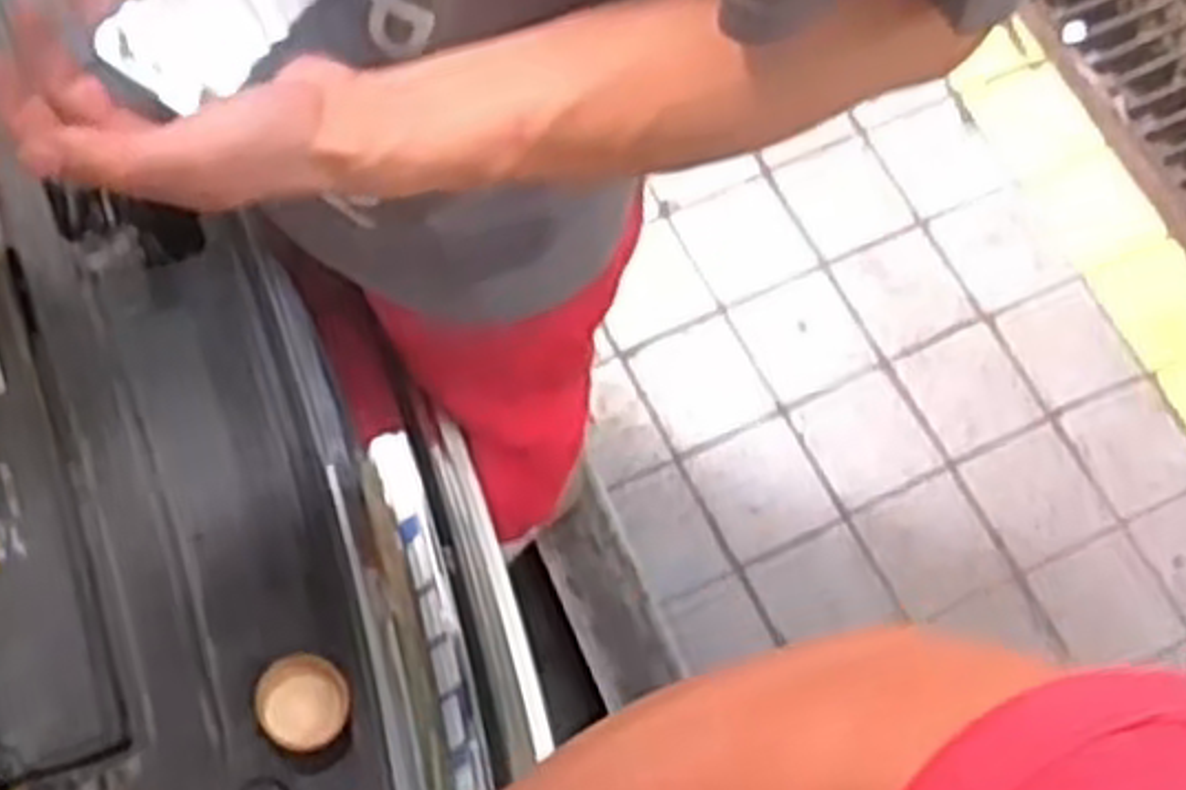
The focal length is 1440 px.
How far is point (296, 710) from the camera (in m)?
0.790
